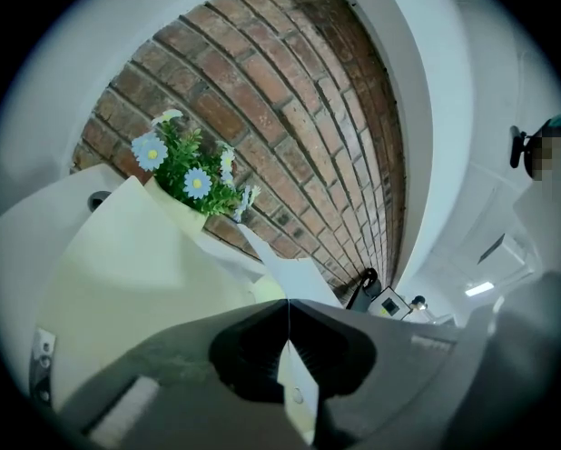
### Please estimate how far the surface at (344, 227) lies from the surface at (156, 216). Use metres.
0.546 m

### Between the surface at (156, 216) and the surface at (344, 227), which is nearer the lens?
the surface at (156, 216)

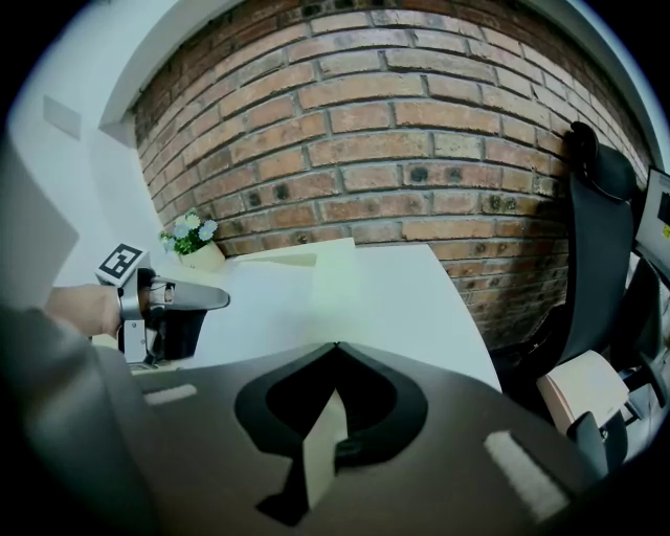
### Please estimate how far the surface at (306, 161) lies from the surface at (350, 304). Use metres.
0.289 m

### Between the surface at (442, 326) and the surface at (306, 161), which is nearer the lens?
the surface at (442, 326)

